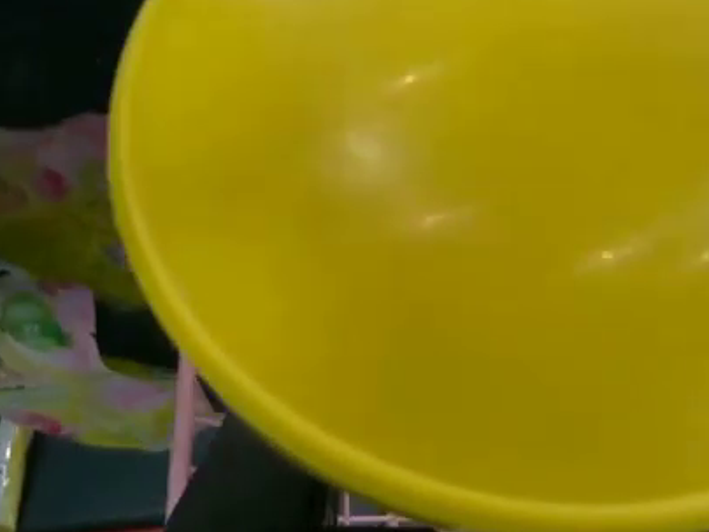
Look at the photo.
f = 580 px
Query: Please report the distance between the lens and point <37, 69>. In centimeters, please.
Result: Point <37, 69> sits about 28.3 centimeters away.
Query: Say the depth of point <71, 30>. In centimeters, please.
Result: It's 26.3 centimeters away.
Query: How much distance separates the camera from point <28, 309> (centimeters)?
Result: Roughly 29.0 centimeters from the viewpoint.
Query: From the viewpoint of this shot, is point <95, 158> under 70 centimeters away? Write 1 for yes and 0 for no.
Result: 1
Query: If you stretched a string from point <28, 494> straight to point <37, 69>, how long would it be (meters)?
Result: Approximately 0.333 meters.
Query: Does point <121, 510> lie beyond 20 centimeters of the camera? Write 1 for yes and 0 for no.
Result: 1
